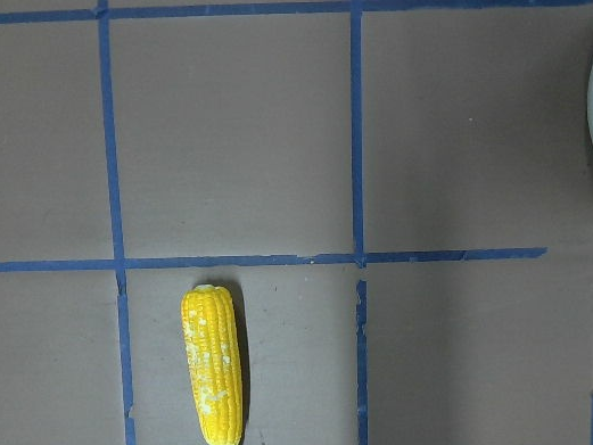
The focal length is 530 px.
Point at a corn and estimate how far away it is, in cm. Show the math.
Position in the image: (207, 310)
Endpoints: (191, 380), (240, 374)
Size in the image = √((240 - 191)² + (380 - 374)²) = 49 px
Actual size ≈ 4.6 cm
Depth = focal length · actual size / size in the image = 530 · 4.6 / 49 = 49.8 cm
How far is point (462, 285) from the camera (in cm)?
52.8
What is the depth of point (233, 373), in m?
0.503
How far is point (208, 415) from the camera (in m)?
0.502
